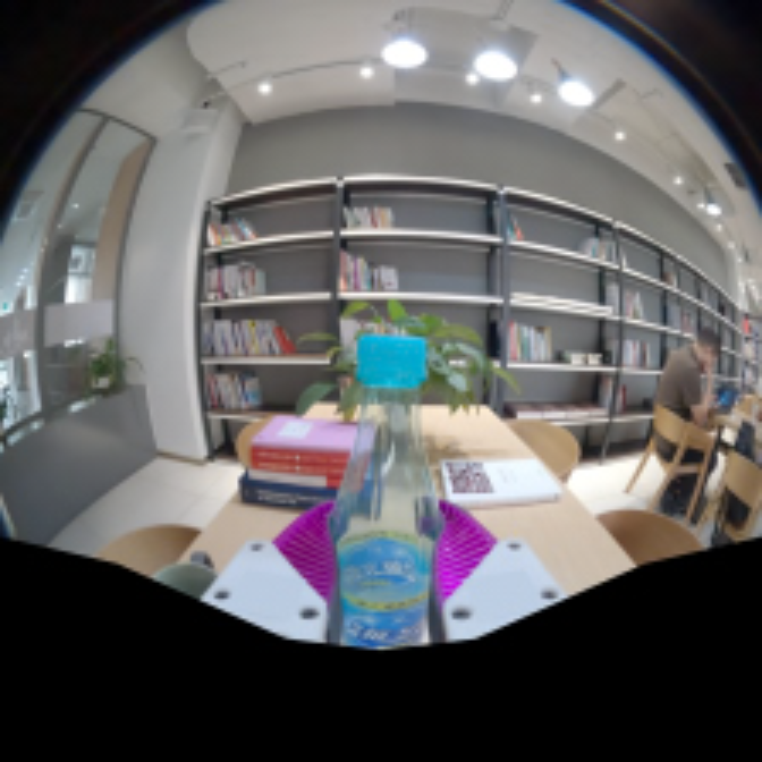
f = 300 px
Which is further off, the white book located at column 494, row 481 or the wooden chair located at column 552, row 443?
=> the wooden chair
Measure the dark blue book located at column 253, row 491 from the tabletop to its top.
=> 1.8 in
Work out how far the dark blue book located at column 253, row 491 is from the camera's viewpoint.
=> 18.4 in
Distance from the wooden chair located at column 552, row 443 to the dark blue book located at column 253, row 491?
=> 36.3 in
